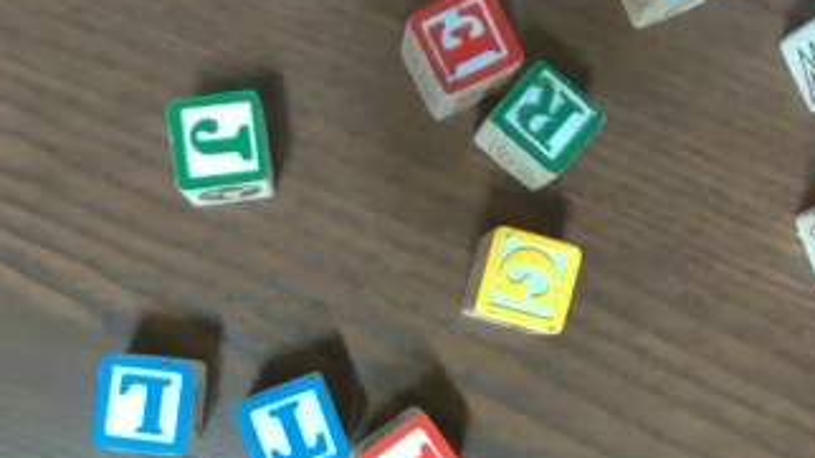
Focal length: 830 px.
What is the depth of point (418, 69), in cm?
28.5
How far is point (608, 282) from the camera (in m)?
0.304
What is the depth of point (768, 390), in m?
0.307
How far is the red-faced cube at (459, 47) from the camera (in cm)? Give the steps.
True size ~ 3.4 cm
Edges: (436, 2), (483, 95)
Size in the image = sqrt((483 - 436)**2 + (95 - 2)**2) = 104 px
Distance = focal length * true size / size in the image = 830 * 3.4 / 104 = 27.1 cm
